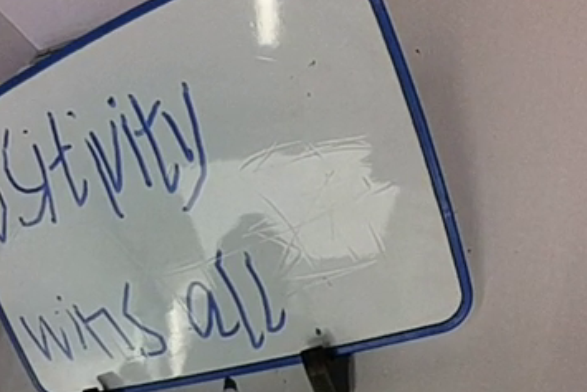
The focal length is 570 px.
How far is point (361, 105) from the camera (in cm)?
24.8
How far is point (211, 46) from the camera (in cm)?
25.8
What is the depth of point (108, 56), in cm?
27.7
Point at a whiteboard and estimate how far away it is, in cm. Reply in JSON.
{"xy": [316, 98], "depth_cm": 25.3}
